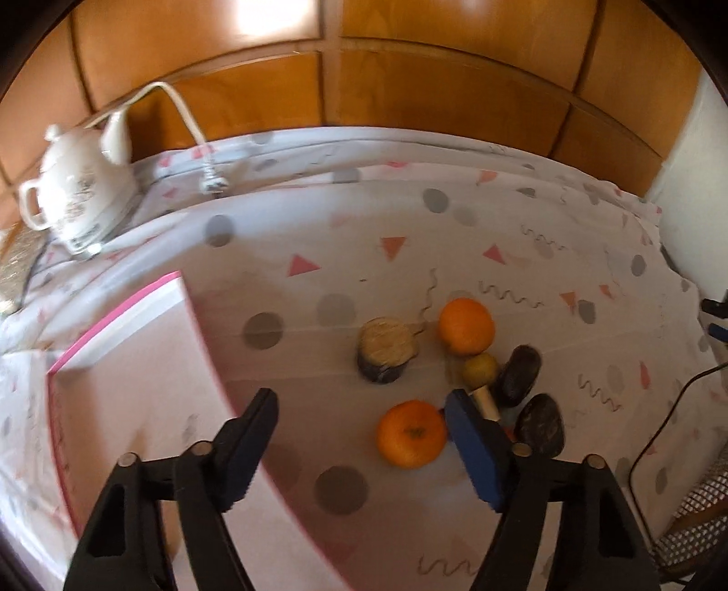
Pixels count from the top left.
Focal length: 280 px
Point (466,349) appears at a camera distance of 17.7 cm.
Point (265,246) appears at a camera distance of 23.5 cm.
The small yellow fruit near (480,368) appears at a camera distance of 16.9 cm.
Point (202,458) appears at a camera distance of 6.4 cm.
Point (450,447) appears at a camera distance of 16.0 cm.
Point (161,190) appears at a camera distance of 29.3 cm.
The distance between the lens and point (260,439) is 8.8 cm.
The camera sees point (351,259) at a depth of 23.5 cm.
